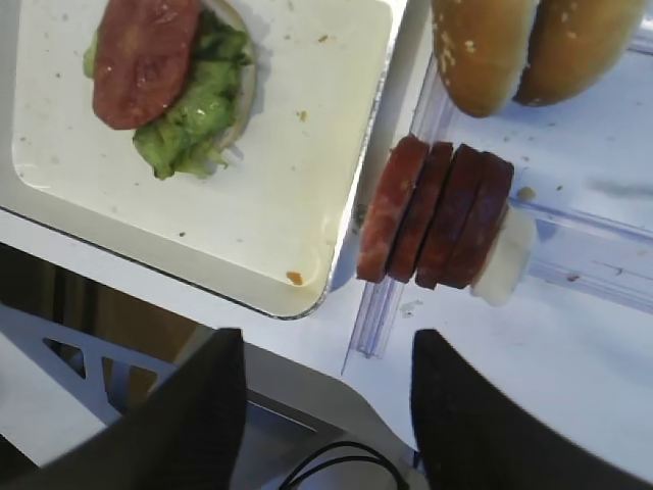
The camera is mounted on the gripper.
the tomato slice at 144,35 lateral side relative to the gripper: Left
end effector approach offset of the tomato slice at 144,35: 0.169 metres
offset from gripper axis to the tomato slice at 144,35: Left by 0.090 metres; up by 0.072 metres
